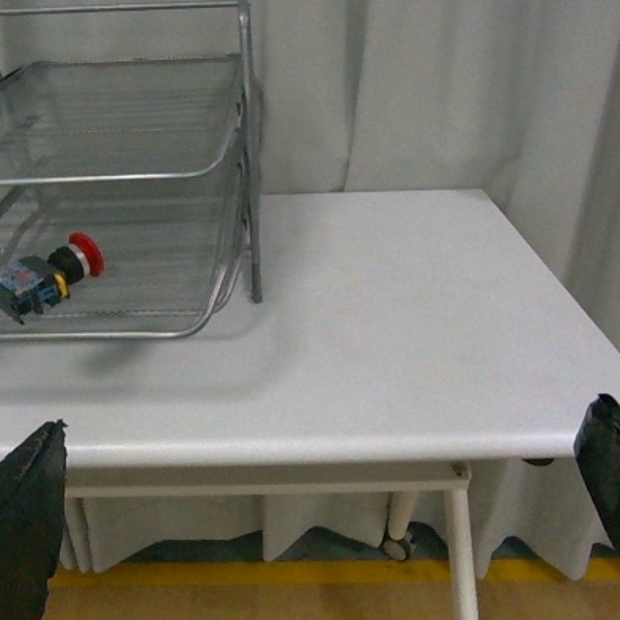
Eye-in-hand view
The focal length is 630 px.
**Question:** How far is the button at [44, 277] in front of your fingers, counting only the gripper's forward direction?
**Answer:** About 12.2 in.

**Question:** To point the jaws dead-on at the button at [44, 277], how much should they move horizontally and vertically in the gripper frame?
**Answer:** Move 6.0 in left and 5.9 in down.

